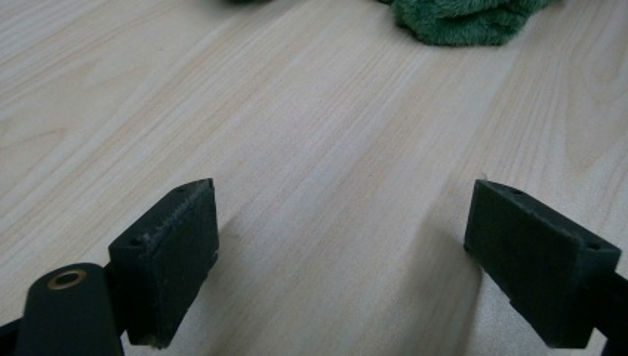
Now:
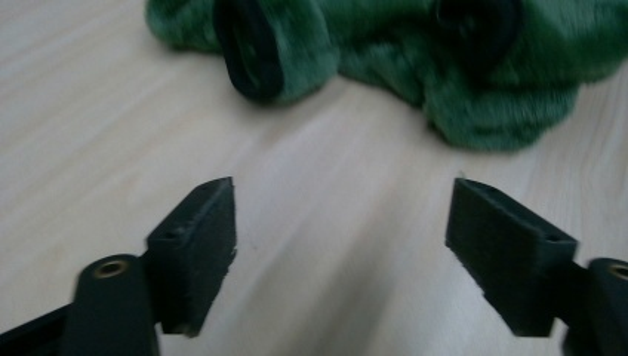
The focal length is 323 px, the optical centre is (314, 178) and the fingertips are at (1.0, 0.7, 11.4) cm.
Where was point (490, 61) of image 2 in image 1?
out of view
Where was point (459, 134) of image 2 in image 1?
[429, 27]
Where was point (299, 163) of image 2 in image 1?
[265, 51]
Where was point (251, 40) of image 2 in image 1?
out of view
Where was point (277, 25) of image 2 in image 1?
out of view
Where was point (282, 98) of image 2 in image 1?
out of view
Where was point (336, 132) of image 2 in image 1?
[306, 25]
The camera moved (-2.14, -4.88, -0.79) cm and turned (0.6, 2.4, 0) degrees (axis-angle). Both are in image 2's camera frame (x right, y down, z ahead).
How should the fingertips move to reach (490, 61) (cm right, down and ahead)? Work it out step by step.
Match in image 1: out of view, so can't triangulate
Depth: about 13.1 cm
Right of the camera: about 7.3 cm
Down from the camera: about -4.8 cm
Offset = (right, down, depth) - fingertips = (7.3, -4.8, 13.1) - (1.0, 0.7, 11.4) = (6.3, -5.5, 1.7) cm
If I closed now, would that point be between the fingertips? no
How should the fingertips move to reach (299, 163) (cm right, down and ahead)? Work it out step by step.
Match in image 1: (265, 51)
Lens distortion: small
Corrected for the turn = (265, 51) rotated by (-0.6, -2.4, 0) degrees = (251, 54)
Parallax in y = 54 - 163 = -109 px
Pixels from centre = 54 - 178 = -124 px
Depth = (focal length * move down - pixels from centre * move ahead) / parallax = (323 * (-4.88) - (-124) * (-0.79)) / (-109) = (-1576.24 - 97.96) / (-109) = -1674.2 / (-109) = 15.4 cm
Right of the camera = (x - centre x) * depth / focal length = (299 - 314) * 15.4 / 323 = -0.7 cm
Down from the camera = (y - centre y) * depth / focal length = (163 - 178) * 15.4 / 323 = -0.7 cm
Offset = (right, down, depth) - fingertips = (-0.7, -0.7, 15.4) - (1.0, 0.7, 11.4) = (-1.7, -1.4, 4.0) cm
If I closed now, would that point be between the fingertips? no
